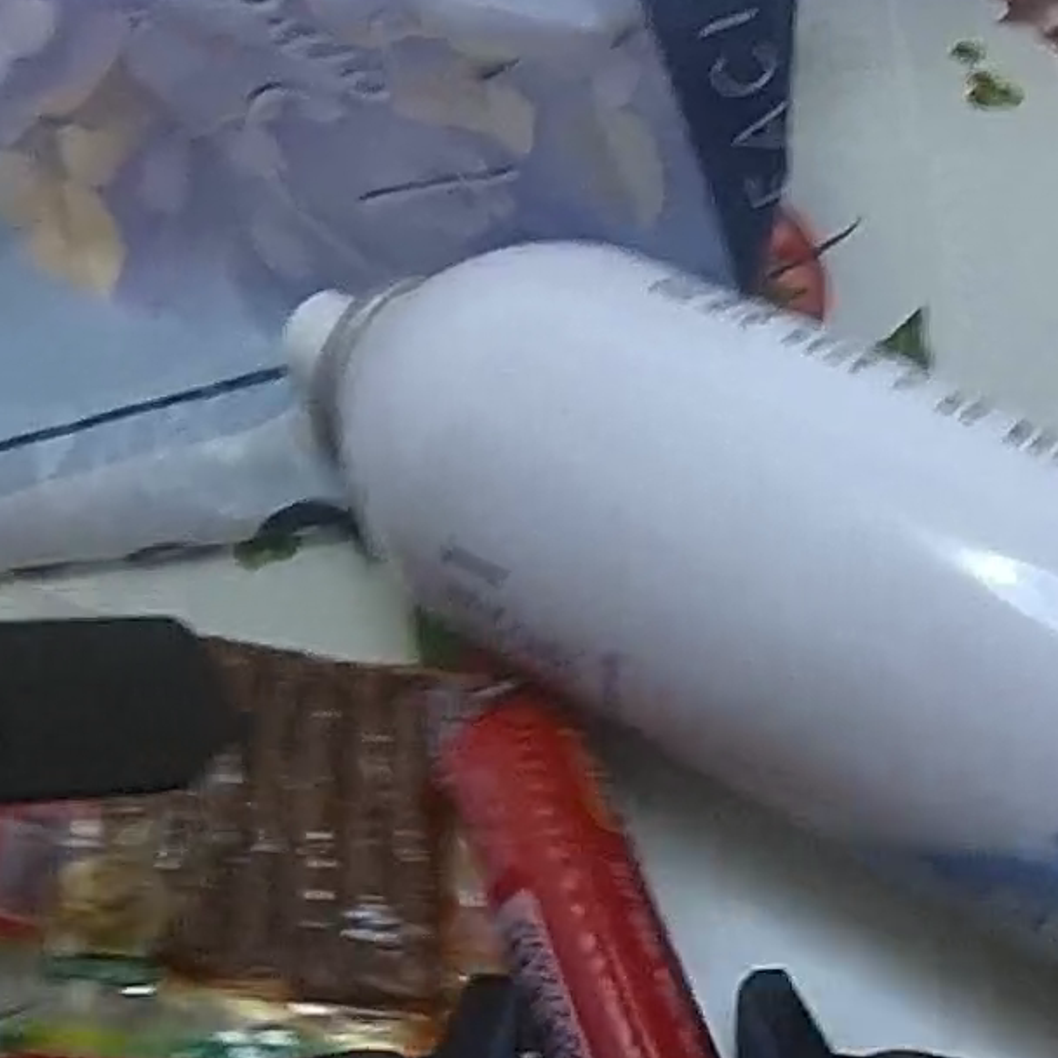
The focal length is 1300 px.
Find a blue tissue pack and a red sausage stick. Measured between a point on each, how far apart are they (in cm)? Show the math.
Blue tissue pack: pixel (287, 63), depth ≈ 17.4 cm
Red sausage stick: pixel (583, 881), depth ≈ 14.9 cm
Offset across the image ≈ 12.6 cm
Depth offset = 17.4 - 14.9 = 2.5 cm
Total distance = sqrt(offset across the image^2 + depth offset^2) = sqrt(12.6^2 + 2.5^2) = 12.8 cm
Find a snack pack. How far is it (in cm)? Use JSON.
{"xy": [322, 759], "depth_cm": 17.1}
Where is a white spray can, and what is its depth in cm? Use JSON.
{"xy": [1036, 707], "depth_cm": 13.5}
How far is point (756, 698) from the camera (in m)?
0.150
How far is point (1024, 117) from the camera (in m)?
0.244
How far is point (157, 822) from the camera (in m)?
0.169
